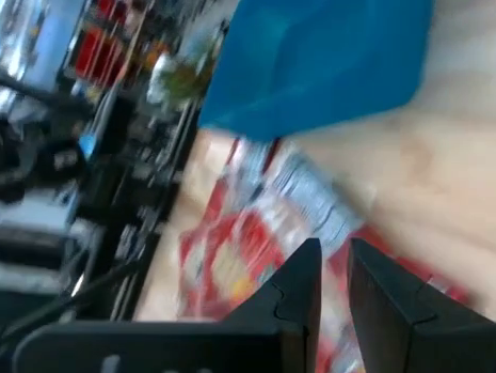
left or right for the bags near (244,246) left
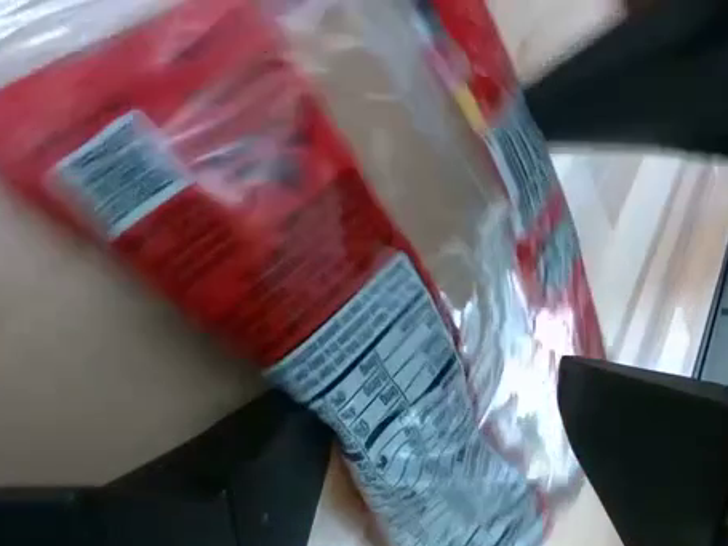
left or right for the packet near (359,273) left
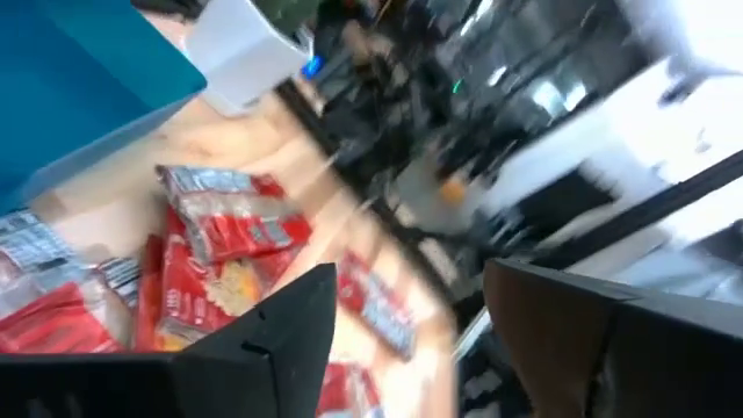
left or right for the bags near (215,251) left
